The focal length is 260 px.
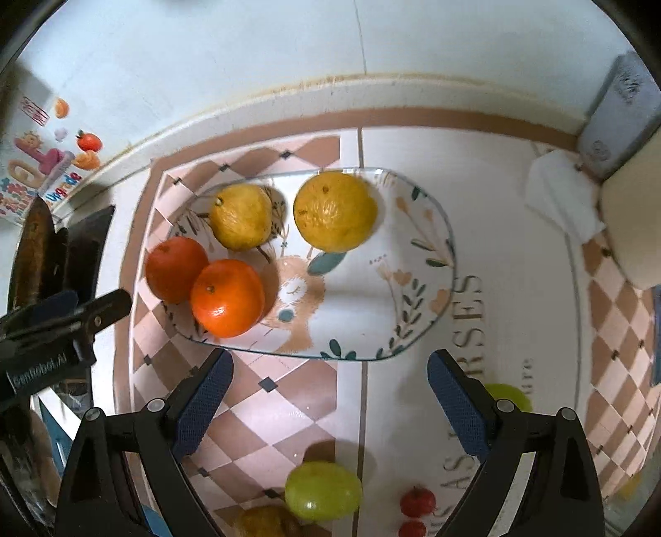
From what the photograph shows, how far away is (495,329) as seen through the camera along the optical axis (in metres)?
0.18

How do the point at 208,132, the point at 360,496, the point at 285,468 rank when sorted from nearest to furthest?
the point at 360,496, the point at 285,468, the point at 208,132

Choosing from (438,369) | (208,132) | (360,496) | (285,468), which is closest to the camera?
(438,369)

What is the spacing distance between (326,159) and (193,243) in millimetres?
158

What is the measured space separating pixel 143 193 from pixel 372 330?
38.8 cm

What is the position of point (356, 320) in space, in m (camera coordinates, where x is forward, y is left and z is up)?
(0.197, -0.020, -0.040)

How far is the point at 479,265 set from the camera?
19.8 centimetres

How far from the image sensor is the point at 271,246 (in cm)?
23.1

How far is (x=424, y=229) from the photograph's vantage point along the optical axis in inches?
7.81

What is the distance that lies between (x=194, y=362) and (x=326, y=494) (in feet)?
0.58

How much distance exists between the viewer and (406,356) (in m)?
0.19

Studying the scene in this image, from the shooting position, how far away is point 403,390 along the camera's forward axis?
0.601ft

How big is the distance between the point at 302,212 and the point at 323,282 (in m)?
0.07

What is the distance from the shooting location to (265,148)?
27.9 centimetres

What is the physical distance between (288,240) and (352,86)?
0.628 feet

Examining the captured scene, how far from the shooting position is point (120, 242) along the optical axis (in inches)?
11.69

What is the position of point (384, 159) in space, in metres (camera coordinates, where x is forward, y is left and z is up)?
(0.244, -0.055, 0.113)

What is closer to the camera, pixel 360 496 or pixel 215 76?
pixel 360 496

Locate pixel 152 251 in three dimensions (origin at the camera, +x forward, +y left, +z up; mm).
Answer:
(194, 162, 17)

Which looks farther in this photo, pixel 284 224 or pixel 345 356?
pixel 284 224

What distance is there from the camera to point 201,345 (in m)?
0.23

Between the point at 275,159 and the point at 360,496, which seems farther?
the point at 275,159

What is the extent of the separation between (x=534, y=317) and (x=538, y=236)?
0.08m
